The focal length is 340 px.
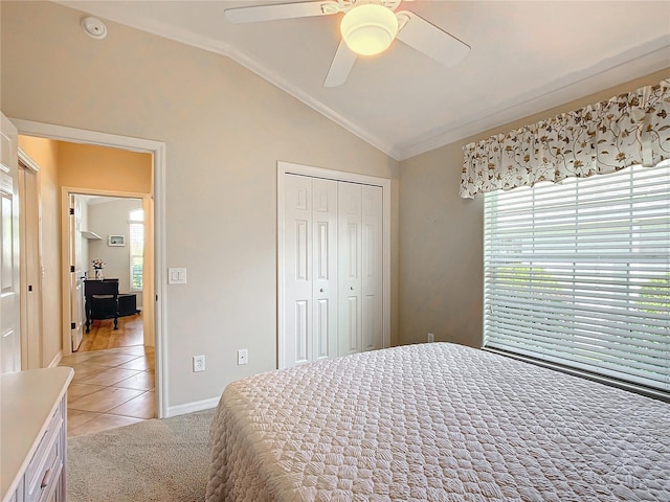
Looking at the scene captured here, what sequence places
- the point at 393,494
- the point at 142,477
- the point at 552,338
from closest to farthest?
the point at 393,494
the point at 142,477
the point at 552,338

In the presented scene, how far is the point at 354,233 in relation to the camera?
3.58 metres

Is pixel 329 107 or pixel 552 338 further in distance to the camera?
pixel 329 107

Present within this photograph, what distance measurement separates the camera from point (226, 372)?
2.85 m

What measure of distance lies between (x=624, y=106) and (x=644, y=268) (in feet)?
3.07

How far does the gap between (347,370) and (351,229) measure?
1994mm

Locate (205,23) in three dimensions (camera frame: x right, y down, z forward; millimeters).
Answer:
(-935, -1646, 2494)

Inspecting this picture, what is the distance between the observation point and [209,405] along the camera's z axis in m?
2.78

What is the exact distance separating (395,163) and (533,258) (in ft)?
5.88

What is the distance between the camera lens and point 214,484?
140 cm

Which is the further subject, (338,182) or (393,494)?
(338,182)

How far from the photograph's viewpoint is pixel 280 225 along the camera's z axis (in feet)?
10.1

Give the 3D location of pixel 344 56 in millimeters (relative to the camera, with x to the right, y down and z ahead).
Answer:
(50, -982, 1745)

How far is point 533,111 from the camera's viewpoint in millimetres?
2531

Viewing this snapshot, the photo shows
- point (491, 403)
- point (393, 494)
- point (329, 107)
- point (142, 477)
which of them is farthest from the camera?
point (329, 107)

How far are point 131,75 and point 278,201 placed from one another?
1.39 metres

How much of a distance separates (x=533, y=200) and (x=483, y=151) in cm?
55

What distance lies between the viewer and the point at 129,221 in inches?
316

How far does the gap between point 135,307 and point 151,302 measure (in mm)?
2734

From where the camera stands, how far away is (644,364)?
1.99 m

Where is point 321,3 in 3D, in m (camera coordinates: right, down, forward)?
(-0.05, -1.04, 1.45)

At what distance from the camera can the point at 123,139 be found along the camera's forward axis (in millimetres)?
2445
